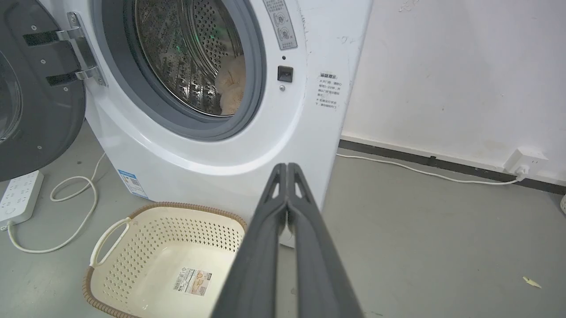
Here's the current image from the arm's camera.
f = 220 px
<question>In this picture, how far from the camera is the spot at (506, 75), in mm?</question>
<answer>625 mm</answer>
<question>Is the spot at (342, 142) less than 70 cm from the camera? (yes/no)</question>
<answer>no</answer>
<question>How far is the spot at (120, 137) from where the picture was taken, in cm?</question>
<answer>52.3 cm</answer>
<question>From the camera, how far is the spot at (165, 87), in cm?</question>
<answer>51.6 cm</answer>
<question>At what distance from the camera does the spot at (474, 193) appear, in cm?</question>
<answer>77.4 cm</answer>
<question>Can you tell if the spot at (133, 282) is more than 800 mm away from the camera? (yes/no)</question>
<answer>no</answer>
